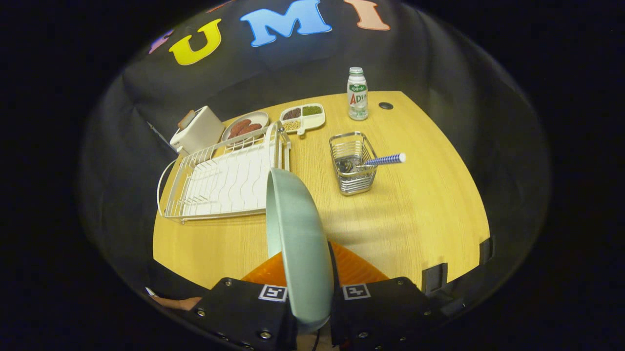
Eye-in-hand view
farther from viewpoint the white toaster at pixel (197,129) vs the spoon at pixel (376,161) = white toaster
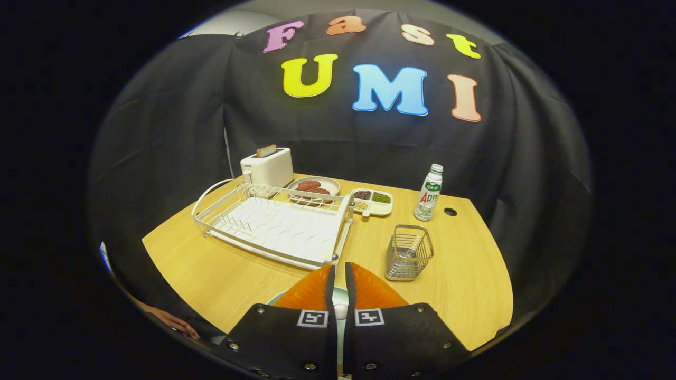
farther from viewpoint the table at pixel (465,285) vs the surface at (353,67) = surface at (353,67)
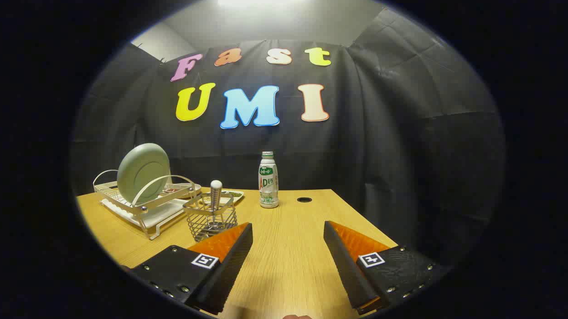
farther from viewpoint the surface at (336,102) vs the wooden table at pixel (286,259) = surface at (336,102)
